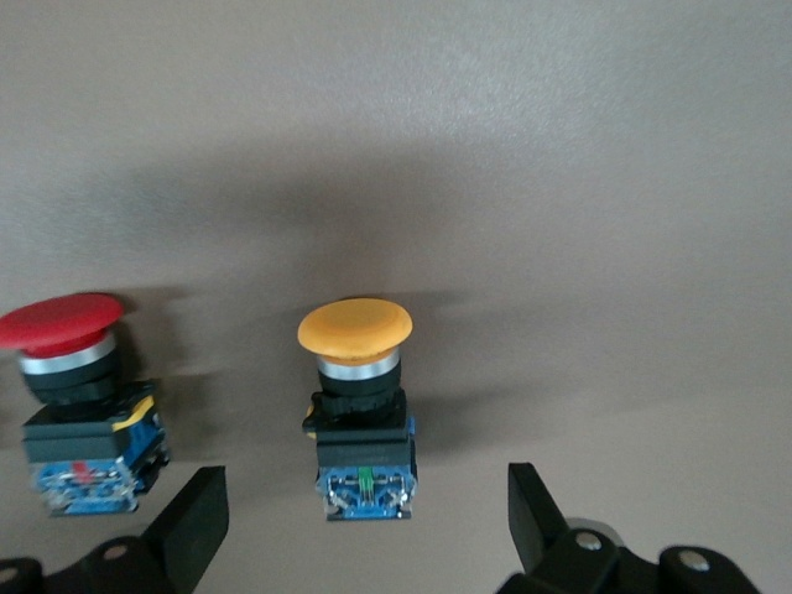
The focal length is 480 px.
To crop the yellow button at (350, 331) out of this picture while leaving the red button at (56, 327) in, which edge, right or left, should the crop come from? right
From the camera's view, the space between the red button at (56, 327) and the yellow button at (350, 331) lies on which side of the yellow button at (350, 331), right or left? left
